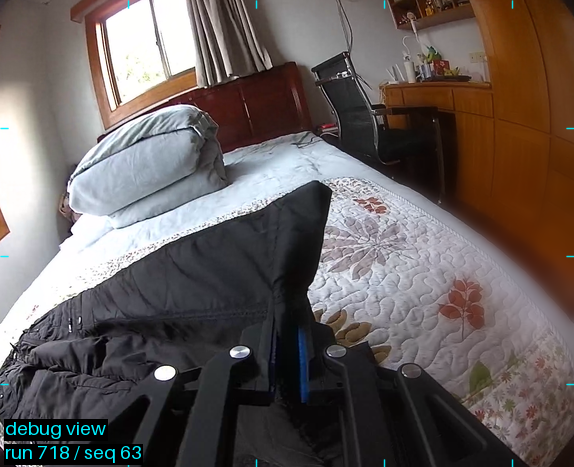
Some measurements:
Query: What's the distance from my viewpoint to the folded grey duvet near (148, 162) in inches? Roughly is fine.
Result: Approximately 34 inches.
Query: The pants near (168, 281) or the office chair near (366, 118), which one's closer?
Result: The pants.
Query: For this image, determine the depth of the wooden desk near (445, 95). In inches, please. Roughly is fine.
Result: Approximately 43 inches.
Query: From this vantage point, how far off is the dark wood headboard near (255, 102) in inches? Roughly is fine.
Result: Approximately 65 inches.
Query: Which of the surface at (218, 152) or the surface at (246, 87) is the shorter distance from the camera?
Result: The surface at (218, 152).
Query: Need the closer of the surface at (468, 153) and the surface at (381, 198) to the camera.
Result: The surface at (381, 198).
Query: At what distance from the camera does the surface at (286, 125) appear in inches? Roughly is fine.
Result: Approximately 68 inches.
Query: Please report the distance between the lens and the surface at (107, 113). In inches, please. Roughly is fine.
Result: Approximately 62 inches.
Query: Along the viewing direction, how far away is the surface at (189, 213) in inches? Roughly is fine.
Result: Approximately 34 inches.
